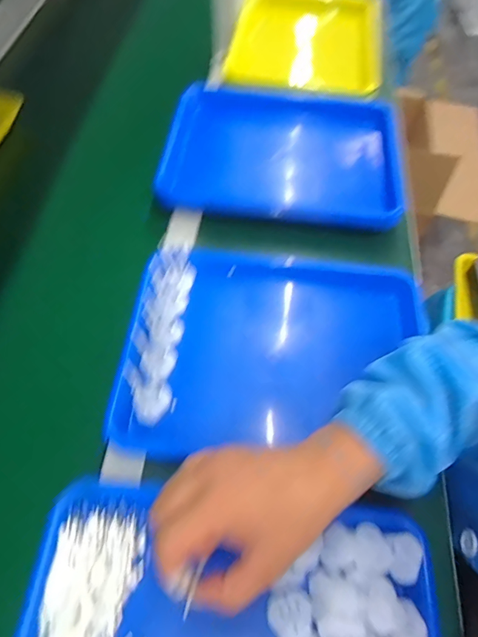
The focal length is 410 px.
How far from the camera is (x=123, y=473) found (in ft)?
1.297

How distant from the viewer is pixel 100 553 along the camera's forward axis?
14.06 inches

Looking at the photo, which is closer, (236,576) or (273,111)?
(236,576)

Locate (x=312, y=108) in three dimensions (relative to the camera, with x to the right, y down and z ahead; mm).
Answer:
(119, -339, 666)

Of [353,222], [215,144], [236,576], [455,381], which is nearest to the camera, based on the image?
[236,576]

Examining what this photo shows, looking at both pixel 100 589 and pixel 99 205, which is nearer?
pixel 100 589

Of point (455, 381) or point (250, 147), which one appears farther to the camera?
point (250, 147)

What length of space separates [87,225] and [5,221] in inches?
5.39

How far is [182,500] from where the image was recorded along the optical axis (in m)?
0.289

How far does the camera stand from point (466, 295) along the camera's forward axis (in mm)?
789

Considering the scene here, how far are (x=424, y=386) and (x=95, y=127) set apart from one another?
69.9 cm

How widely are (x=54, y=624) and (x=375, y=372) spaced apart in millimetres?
332

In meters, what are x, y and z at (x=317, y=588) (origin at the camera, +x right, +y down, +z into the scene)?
(0.067, 0.229, 0.351)

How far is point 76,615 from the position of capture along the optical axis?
33.0cm

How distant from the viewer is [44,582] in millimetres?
340

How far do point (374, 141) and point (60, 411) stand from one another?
680 mm

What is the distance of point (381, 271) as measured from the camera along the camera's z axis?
506 mm

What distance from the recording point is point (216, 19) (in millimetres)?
734

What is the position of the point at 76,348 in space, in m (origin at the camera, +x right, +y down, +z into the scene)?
(-0.304, 0.056, 0.775)

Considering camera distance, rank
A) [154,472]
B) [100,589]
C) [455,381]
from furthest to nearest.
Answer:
[154,472]
[100,589]
[455,381]

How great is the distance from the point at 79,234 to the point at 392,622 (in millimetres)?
740

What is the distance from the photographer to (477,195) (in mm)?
1245

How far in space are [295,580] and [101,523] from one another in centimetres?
17.6
